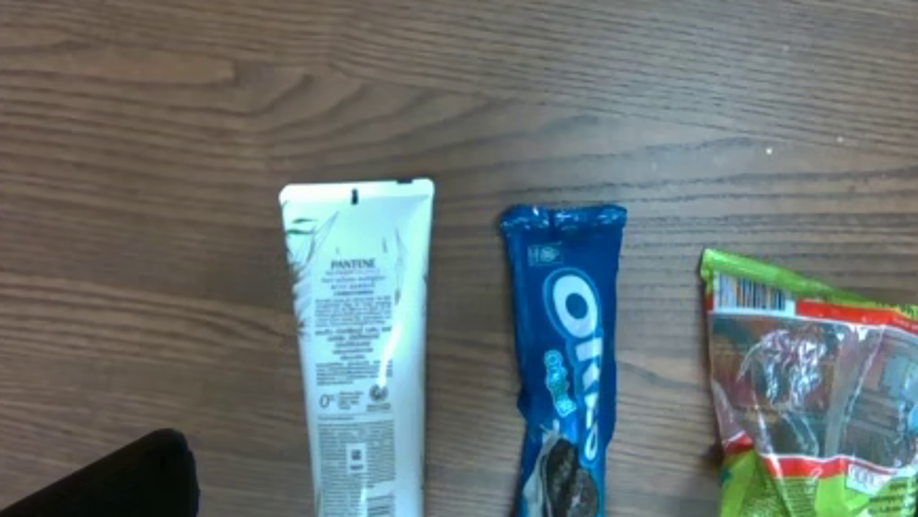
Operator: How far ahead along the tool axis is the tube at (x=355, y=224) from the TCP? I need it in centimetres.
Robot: Approx. 23.7 cm.
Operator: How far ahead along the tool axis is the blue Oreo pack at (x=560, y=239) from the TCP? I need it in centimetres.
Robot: Approx. 22.5 cm.
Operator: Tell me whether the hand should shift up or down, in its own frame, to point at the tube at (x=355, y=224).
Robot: Down.
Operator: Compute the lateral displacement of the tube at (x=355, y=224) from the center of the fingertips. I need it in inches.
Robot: Left by 3.7 in.
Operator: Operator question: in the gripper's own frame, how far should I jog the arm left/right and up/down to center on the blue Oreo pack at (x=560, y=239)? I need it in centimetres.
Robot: Right by 0.7 cm; down by 7.7 cm.
